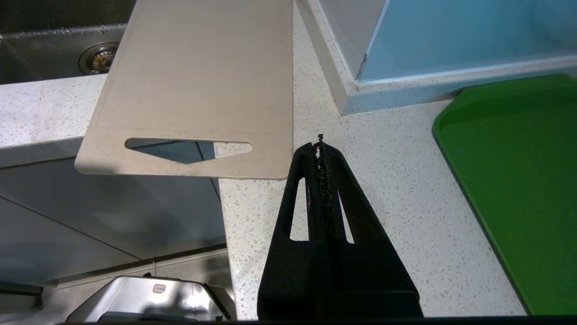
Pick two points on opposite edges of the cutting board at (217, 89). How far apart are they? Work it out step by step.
Real span ~ 25.7 cm
Edge pixels: (103, 89), (292, 89)
Span in the image = 292 - 103 = 189 px
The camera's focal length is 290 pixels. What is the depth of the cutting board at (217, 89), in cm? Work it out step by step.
Depth = focal length * real span / span in the image = 290 * 25.7 / 189 = 39.4 cm
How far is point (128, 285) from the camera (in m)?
0.75
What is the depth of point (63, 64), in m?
0.67
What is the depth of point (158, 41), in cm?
43.2
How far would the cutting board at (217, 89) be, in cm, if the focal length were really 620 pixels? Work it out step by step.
Depth = focal length * real span / span in the image = 620 * 25.7 / 189 = 84.3 cm
